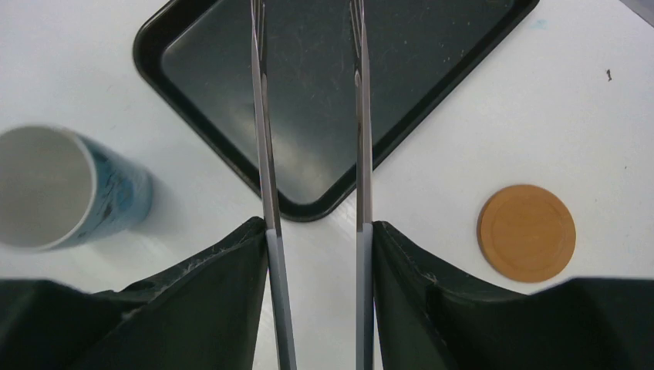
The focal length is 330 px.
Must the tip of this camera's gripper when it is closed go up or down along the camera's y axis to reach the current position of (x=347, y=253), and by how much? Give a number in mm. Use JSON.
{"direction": "down", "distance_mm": 45}

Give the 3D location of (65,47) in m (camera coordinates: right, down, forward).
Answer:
(-0.252, -0.132, 0.319)

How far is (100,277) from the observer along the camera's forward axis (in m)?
0.297

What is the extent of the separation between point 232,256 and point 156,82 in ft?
0.899

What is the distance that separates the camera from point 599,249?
30.8 cm

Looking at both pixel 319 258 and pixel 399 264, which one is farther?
pixel 319 258

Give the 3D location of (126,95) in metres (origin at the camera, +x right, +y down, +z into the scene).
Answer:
(-0.190, -0.085, 0.315)

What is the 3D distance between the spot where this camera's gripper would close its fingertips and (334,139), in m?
0.175

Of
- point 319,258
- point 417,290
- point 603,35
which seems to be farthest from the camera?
point 603,35

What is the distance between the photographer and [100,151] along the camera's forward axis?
222mm

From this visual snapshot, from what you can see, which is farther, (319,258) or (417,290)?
(319,258)

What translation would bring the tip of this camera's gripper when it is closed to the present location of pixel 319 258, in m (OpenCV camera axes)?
(-0.002, 0.050, 0.153)

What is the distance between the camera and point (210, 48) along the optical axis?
321mm

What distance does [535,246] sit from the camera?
303mm

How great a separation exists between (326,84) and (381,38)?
0.072 metres

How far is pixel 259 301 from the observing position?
0.130m

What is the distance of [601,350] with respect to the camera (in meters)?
0.031

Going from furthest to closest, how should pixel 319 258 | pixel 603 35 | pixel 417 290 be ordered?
pixel 603 35, pixel 319 258, pixel 417 290

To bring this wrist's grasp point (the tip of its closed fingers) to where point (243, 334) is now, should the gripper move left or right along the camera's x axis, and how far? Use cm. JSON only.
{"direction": "left", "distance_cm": 2.3}

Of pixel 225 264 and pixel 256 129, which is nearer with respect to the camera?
pixel 225 264

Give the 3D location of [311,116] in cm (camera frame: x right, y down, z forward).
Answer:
(-1.2, -6.3, 31.5)

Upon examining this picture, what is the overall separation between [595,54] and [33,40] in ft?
1.810

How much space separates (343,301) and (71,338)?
0.918ft

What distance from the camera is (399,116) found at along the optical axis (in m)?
0.317

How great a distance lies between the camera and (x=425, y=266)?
90 mm

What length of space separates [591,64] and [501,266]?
221 millimetres

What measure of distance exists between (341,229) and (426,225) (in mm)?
79
